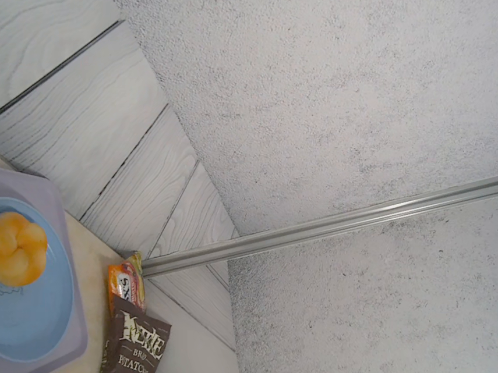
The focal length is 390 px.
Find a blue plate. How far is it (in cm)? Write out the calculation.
Pixel: (14, 319)
Endpoints: (10, 198), (10, 359)
Span in the image = 359 - 198 = 161 px
Actual span ~ 19.1 cm
Depth = focal length * actual span / span in the image = 390 * 19.1 / 161 = 46.3 cm
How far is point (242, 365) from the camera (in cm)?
91.6
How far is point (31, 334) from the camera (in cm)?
50.6
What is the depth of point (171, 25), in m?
0.54
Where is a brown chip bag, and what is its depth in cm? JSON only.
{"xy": [131, 351], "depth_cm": 67.8}
